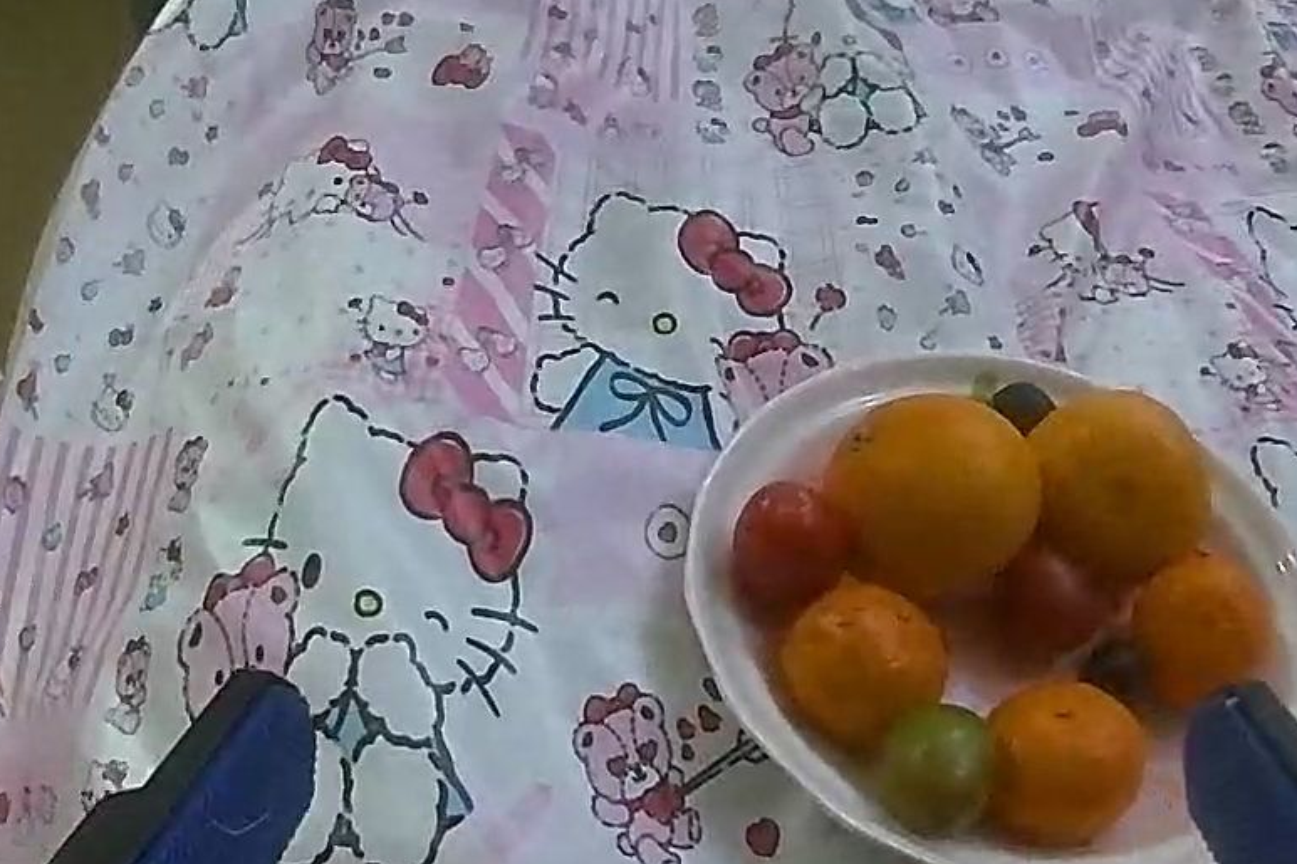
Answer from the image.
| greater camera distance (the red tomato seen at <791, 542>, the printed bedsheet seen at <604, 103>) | printed bedsheet |
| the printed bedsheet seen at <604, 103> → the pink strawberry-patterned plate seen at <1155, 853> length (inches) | 15 |
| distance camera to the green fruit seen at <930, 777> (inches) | 9 |
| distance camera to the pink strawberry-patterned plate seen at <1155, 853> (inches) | 9 |
